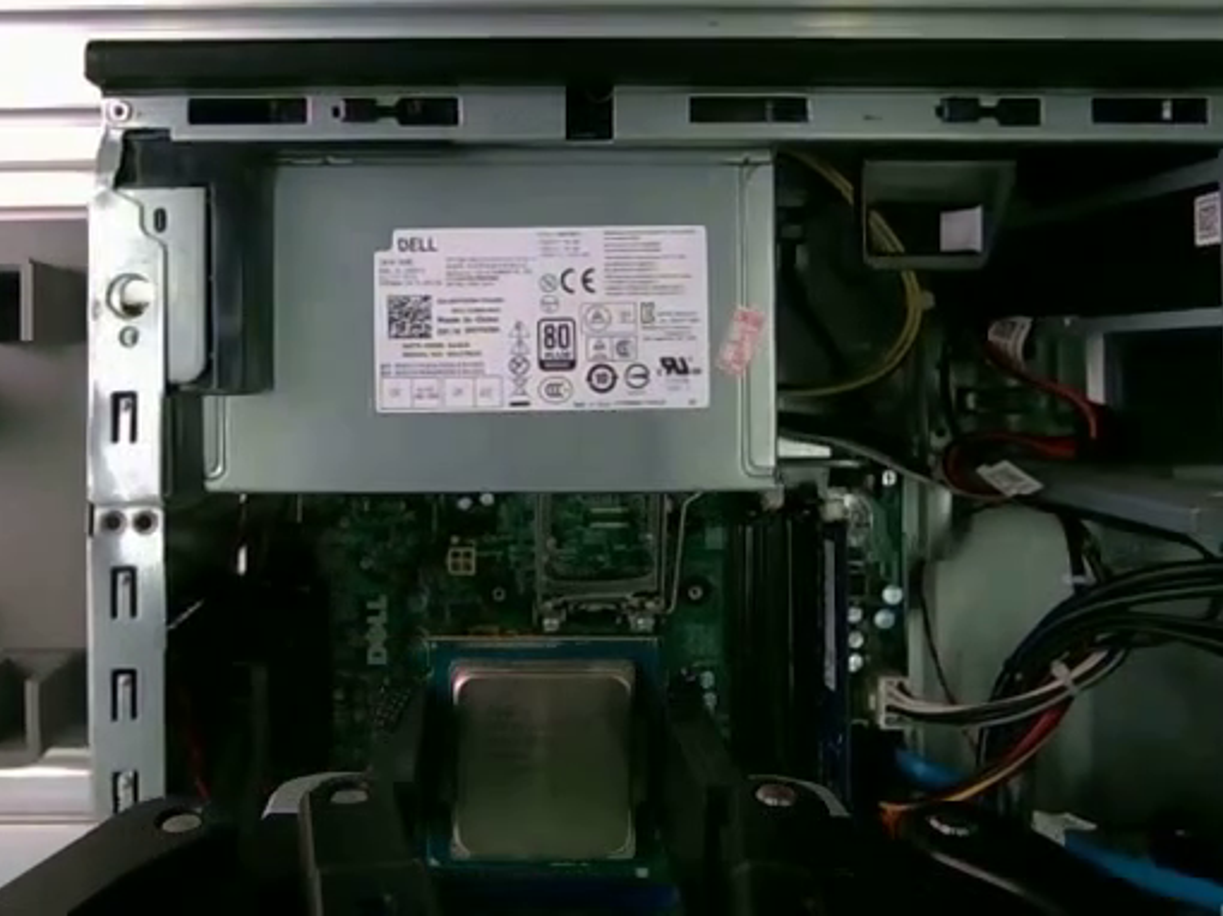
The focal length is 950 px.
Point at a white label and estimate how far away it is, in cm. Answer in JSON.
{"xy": [490, 353], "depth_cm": 22.1}
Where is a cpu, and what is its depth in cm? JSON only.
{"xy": [543, 758], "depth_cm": 15.1}
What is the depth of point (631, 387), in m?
0.221
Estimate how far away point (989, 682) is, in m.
0.376
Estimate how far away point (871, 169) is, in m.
0.222
